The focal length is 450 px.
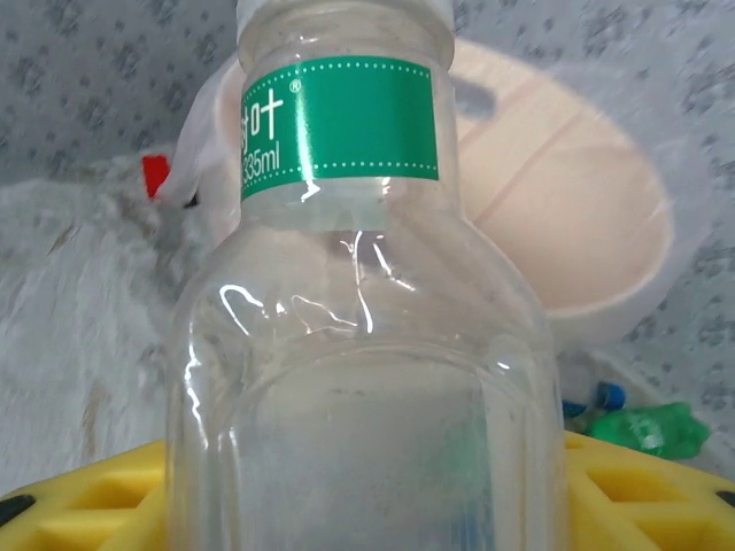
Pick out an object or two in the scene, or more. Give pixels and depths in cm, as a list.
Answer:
- bin (574,207): 33.1 cm

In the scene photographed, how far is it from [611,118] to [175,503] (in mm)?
337

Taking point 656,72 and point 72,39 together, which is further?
point 72,39

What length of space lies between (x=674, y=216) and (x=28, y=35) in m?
0.658

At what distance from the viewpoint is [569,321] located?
7.30 inches

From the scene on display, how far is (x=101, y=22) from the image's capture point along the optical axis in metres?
0.544

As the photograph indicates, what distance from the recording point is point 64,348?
43.2cm

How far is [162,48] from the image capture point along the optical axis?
614 millimetres

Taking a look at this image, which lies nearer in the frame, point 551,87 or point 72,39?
point 551,87

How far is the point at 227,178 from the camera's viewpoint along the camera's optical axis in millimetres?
196

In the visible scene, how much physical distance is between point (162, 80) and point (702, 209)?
2.212 feet

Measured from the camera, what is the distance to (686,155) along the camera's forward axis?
0.857ft

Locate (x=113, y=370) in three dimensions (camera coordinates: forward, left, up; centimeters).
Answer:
(42.7, 24.6, -9.1)

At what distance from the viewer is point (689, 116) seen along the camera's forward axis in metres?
0.432

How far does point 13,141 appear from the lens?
1.857 ft

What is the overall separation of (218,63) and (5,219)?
0.368 meters

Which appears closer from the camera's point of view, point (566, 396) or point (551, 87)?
point (551, 87)

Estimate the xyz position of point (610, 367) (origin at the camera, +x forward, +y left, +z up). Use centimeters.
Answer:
(56.3, -30.5, -11.6)
